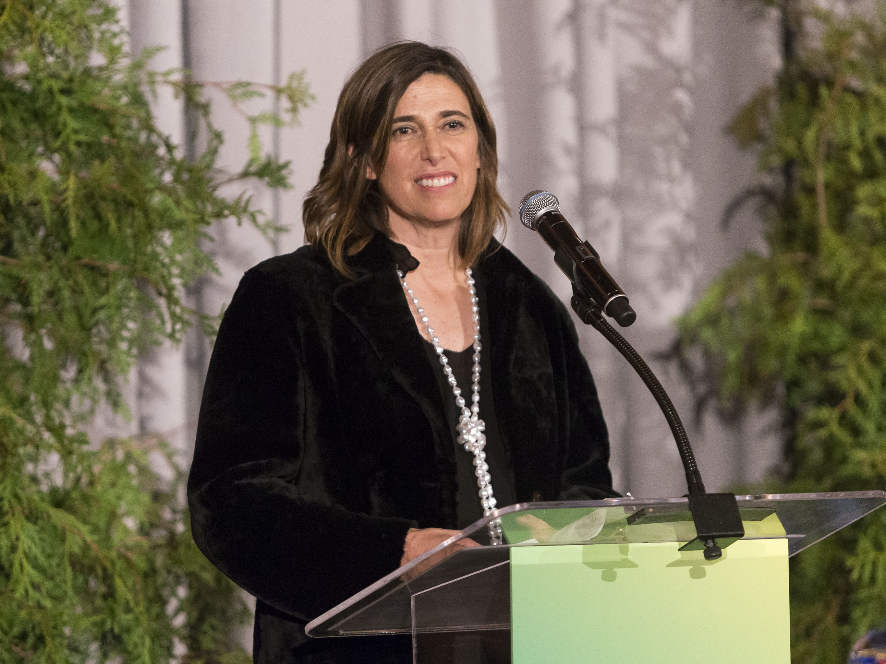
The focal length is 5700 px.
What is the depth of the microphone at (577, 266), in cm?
619.1
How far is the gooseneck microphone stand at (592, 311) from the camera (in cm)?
614.0
